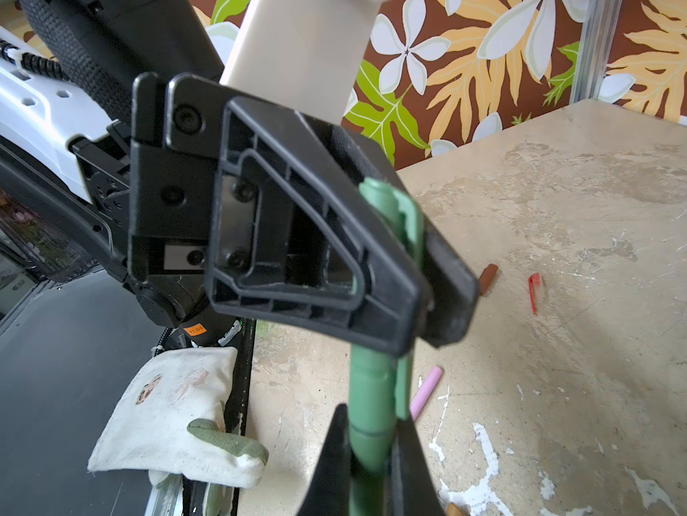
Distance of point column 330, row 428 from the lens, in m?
0.082 m
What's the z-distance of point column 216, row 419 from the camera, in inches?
10.8 in
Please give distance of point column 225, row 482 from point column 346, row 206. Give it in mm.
258 mm
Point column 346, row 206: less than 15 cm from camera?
yes
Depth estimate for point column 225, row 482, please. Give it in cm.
23.2 cm
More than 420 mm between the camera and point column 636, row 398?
no
